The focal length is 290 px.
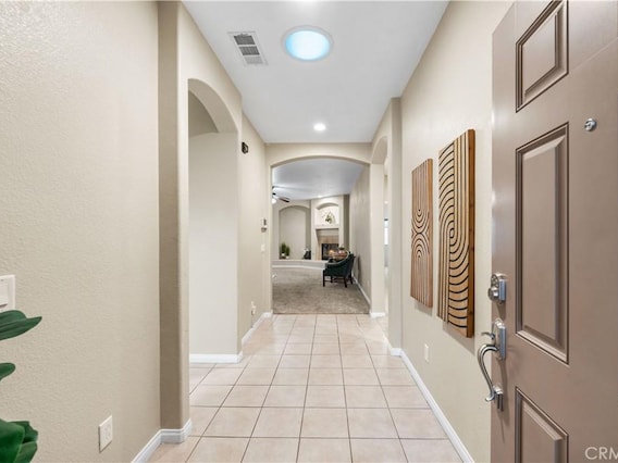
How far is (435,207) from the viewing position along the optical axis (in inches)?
80.8

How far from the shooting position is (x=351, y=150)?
4.69 metres

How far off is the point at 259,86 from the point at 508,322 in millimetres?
2871

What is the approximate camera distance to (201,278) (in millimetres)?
3031

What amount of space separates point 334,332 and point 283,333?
2.27 ft

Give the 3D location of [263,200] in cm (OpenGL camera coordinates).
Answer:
(-68, 48, -455)

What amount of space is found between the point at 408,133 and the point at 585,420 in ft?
8.47

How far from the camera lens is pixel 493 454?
1025 mm

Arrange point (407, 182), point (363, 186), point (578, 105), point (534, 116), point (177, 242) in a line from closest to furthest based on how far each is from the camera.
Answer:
point (578, 105), point (534, 116), point (177, 242), point (407, 182), point (363, 186)

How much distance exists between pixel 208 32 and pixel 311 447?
9.46 feet

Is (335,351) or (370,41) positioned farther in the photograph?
(335,351)

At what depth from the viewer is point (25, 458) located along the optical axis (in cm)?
58

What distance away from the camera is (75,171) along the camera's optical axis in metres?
1.26

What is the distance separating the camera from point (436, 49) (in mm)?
2058

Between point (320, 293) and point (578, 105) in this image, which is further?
point (320, 293)

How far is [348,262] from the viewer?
24.6 feet

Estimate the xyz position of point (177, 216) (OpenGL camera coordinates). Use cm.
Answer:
(-81, 9, -186)

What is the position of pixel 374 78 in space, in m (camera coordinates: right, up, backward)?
(0.62, 1.43, -2.74)

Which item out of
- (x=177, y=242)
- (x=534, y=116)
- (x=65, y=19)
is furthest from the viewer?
(x=177, y=242)

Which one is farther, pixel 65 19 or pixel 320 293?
pixel 320 293

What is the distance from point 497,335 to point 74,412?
1.66 m

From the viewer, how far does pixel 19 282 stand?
40.8 inches

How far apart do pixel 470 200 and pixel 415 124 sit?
1.33m
